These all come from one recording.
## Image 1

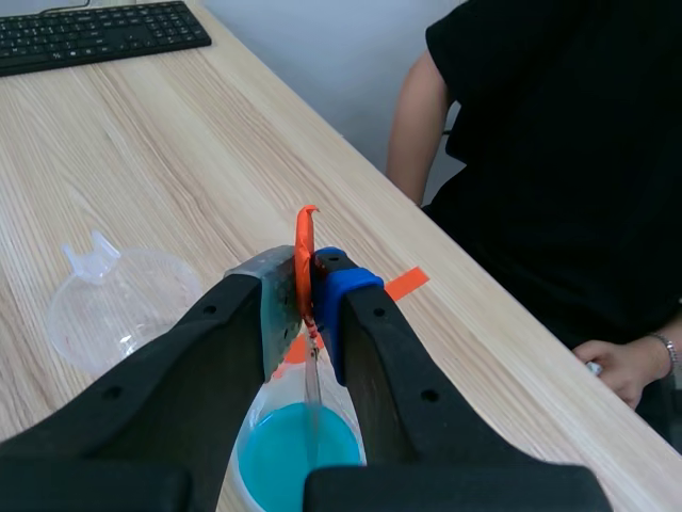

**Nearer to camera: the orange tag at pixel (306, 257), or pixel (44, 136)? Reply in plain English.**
The closer one is the orange tag at pixel (306, 257).

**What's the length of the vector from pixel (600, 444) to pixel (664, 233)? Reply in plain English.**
Close to 28.6 centimetres.

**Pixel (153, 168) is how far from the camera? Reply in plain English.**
That's 46.8 centimetres.

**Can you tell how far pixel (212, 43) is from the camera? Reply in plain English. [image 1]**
Roughly 64.5 centimetres.

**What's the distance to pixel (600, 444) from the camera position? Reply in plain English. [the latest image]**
Roughly 36.1 centimetres.

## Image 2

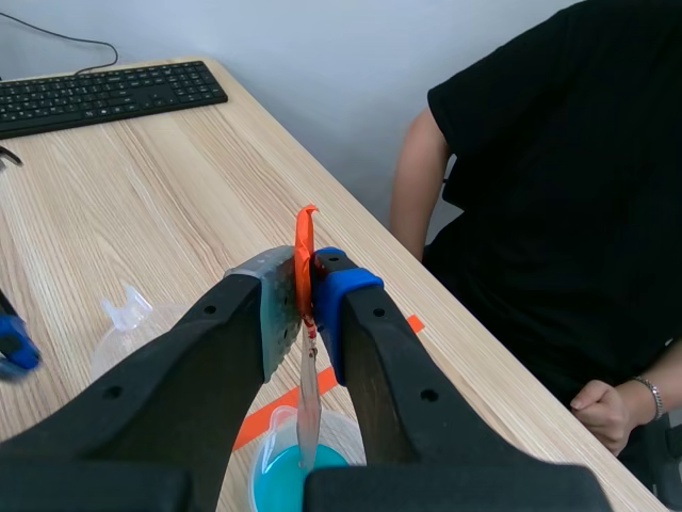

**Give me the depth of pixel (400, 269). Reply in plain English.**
53.1 centimetres.

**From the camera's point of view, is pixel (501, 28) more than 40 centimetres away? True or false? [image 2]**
True.

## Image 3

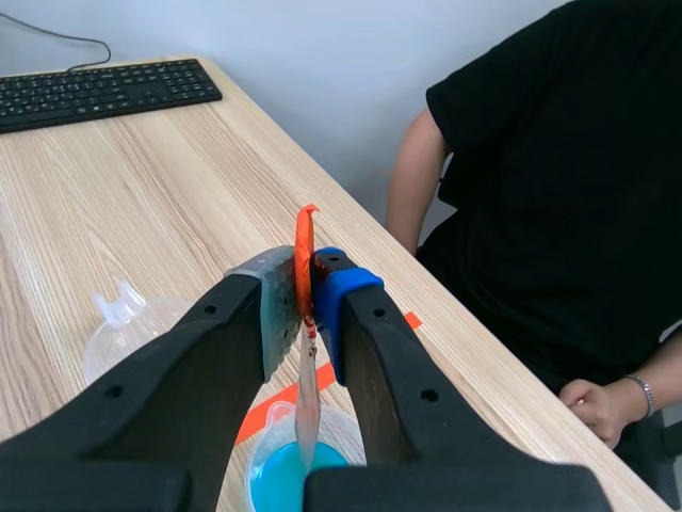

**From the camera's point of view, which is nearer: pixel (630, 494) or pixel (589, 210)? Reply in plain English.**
Going with pixel (630, 494).

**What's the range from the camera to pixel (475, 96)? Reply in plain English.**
I'd estimate 59.9 centimetres.

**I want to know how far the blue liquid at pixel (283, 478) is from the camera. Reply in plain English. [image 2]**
It's about 32.8 centimetres away.

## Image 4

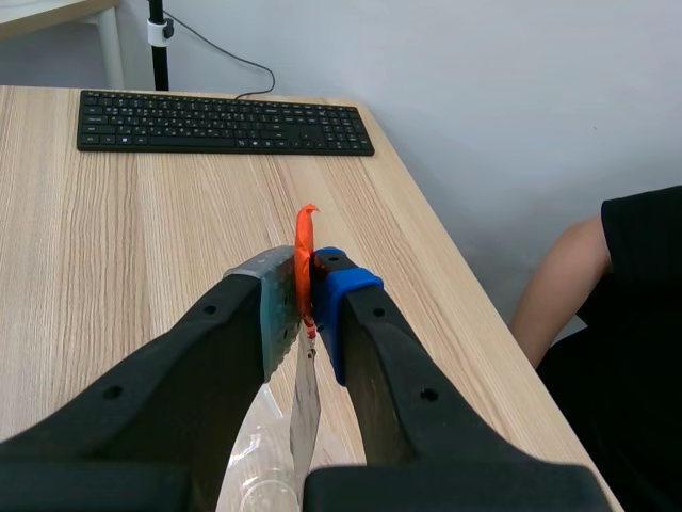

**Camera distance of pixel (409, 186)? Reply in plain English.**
I'd estimate 64.9 centimetres.

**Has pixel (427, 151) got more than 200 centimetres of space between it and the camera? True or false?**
False.

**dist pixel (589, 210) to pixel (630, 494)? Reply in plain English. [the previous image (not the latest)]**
Just about 32.5 centimetres.

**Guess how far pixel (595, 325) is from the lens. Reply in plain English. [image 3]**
About 59.2 centimetres from the camera.

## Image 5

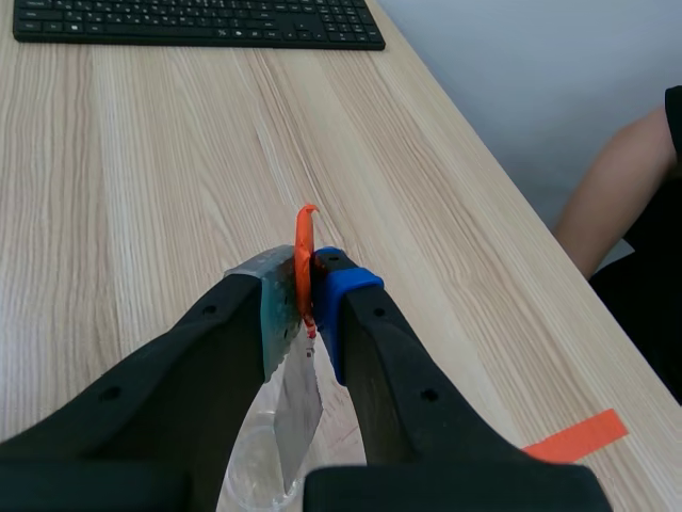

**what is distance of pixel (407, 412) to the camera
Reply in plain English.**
Around 6.2 centimetres.

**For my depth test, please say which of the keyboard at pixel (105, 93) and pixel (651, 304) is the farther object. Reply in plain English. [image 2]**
The keyboard at pixel (105, 93) is deeper.

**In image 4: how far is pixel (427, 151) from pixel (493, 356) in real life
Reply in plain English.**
Looks like 43.1 centimetres.

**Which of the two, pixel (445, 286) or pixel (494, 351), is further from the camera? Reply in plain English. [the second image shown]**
Pixel (445, 286) is further away.

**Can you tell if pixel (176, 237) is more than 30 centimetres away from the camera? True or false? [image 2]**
True.

